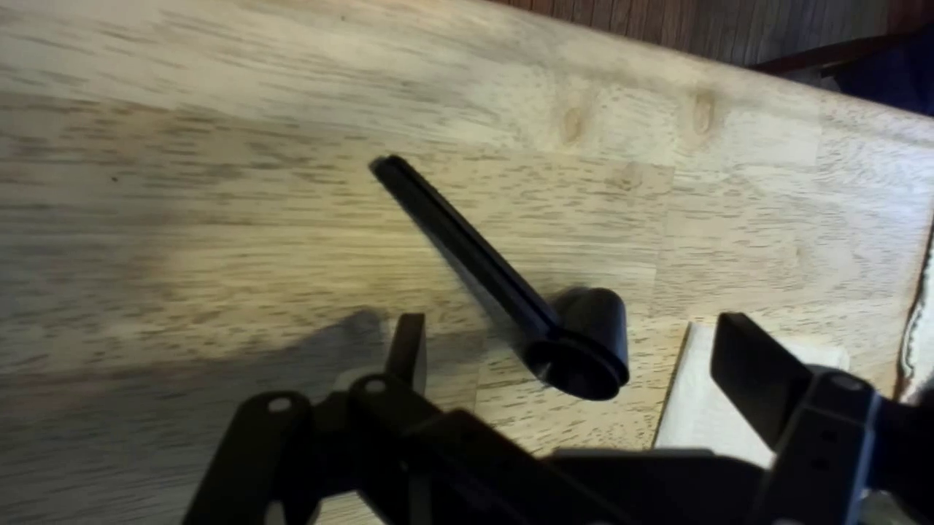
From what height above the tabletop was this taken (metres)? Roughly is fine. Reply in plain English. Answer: The lens's height over the tabletop is 0.15 m.
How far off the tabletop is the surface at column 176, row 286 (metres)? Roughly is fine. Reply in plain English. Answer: Relative to the tabletop, the height of the surface at column 176, row 286 is 0.00 m.
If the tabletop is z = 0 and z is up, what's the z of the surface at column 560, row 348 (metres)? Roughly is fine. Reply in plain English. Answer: Measured up from the tabletop, the surface at column 560, row 348 is at 0.02 m.
